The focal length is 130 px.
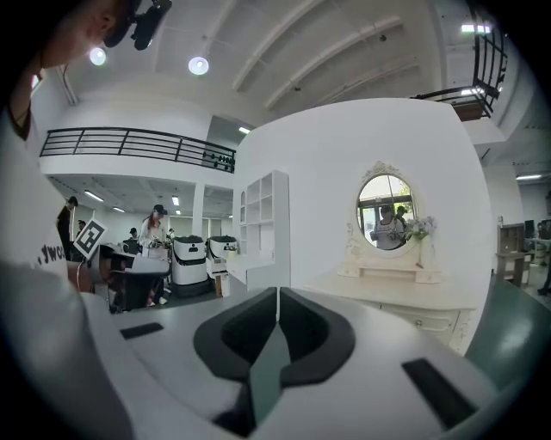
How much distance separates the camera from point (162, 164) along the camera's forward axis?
92.04 inches

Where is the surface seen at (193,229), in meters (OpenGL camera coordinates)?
(-1.952, -0.153, -2.699)

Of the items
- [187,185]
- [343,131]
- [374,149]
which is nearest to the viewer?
[374,149]

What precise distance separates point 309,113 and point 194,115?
374.6cm

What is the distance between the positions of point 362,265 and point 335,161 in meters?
1.00

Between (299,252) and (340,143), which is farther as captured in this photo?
(299,252)

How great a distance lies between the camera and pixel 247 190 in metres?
2.04

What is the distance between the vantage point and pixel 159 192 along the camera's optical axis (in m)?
3.16

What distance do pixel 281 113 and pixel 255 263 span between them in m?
5.77

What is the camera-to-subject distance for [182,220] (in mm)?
4235

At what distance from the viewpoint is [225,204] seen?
457.7 centimetres

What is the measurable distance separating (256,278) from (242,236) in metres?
1.03

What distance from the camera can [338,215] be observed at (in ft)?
3.76

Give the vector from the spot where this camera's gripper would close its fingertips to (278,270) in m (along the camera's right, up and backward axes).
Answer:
(0.016, -0.513, -1.375)

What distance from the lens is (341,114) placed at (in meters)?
1.08

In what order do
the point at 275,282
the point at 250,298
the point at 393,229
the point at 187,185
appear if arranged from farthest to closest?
the point at 187,185, the point at 275,282, the point at 393,229, the point at 250,298

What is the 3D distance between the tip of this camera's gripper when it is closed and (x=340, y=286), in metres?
0.84

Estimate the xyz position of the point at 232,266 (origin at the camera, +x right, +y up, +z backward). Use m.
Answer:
(-0.568, -0.553, -1.522)

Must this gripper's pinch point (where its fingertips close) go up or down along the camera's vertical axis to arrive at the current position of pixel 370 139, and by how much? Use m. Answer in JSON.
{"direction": "up", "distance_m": 0.785}

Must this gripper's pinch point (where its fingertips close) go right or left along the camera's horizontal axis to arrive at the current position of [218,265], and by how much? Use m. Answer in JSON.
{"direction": "left", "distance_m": 0.889}

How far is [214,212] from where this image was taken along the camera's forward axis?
4.38 meters

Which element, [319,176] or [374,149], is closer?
[374,149]

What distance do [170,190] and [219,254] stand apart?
2.95 meters

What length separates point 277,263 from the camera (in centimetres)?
147.8

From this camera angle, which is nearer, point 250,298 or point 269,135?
point 250,298

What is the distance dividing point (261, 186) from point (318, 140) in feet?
3.05

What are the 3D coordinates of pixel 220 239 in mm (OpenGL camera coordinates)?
(-1118, -333, -2423)
